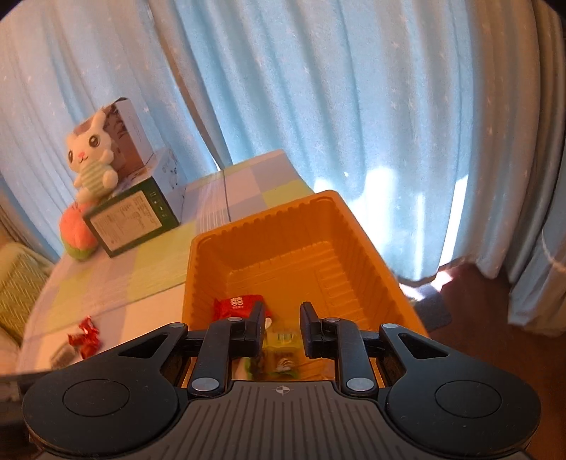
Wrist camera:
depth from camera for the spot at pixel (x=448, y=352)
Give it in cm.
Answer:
6 cm.
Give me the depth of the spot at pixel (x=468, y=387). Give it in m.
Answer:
0.05 m.
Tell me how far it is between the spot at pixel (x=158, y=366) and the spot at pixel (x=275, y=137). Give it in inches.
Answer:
30 in.
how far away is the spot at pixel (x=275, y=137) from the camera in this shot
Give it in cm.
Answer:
73 cm.
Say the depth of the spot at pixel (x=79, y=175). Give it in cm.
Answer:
45 cm.
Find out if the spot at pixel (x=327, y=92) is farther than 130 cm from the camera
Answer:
No.
